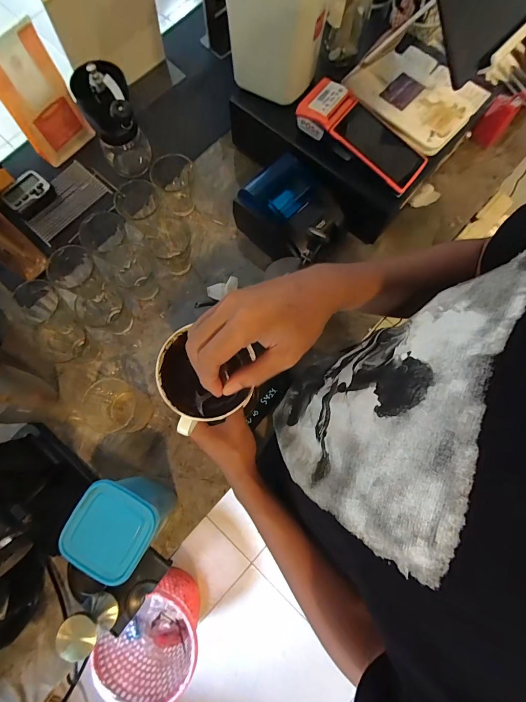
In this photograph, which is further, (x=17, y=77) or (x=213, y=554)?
(x=213, y=554)

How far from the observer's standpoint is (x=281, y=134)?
1.964ft

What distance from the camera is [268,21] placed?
0.51 m

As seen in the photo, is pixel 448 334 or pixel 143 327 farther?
pixel 143 327

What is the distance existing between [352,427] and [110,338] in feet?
1.64

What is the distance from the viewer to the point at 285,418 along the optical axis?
0.40m

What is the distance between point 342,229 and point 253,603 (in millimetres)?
1773

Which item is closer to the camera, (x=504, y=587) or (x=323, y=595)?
(x=504, y=587)

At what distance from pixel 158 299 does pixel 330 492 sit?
501 mm

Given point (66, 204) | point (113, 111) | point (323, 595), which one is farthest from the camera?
point (66, 204)

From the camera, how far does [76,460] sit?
535mm

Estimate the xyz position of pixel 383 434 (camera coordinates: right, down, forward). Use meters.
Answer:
(0.078, 0.055, 0.213)

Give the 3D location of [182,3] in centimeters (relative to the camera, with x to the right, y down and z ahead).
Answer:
(-49.1, -207.7, 208.0)

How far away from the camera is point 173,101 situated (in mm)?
825

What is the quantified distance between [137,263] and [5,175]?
31.0 centimetres

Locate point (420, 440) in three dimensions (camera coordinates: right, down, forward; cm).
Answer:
(8.9, 5.1, 18.7)

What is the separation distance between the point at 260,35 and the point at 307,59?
8.1 centimetres

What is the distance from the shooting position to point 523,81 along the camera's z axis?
0.73 m

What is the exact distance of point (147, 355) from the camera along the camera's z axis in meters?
0.59

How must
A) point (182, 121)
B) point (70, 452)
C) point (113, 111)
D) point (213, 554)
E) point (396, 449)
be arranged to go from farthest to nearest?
point (213, 554) → point (182, 121) → point (70, 452) → point (113, 111) → point (396, 449)

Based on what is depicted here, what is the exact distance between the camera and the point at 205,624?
1459 mm

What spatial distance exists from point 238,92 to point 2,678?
3.356ft

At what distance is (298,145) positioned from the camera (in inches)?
23.39
